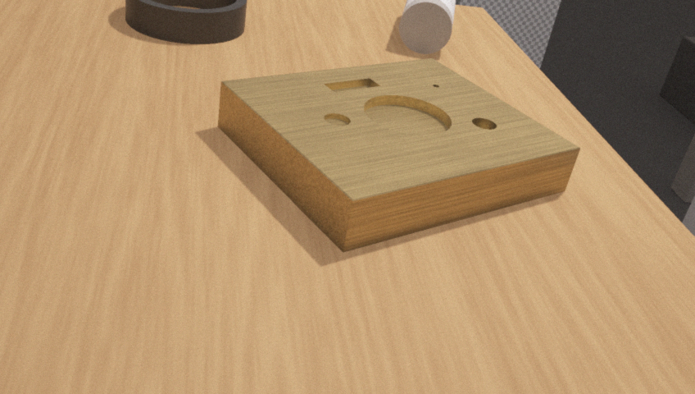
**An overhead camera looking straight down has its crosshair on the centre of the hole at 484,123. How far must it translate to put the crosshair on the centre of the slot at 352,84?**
83 millimetres

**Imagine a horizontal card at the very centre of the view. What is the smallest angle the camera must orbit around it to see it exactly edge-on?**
31°

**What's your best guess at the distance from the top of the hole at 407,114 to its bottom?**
6 millimetres

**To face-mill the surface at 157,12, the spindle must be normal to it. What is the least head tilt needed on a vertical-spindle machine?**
90°

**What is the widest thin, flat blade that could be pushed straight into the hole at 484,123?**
15 millimetres

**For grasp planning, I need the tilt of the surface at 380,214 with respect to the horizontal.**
90°

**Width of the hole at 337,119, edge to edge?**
15 millimetres

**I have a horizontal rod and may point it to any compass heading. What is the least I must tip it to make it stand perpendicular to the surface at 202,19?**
0°

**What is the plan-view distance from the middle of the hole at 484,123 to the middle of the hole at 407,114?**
46 millimetres

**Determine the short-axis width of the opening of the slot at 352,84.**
12 millimetres

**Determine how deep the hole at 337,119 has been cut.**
3 millimetres

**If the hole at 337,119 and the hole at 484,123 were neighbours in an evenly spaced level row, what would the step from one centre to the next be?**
89 millimetres

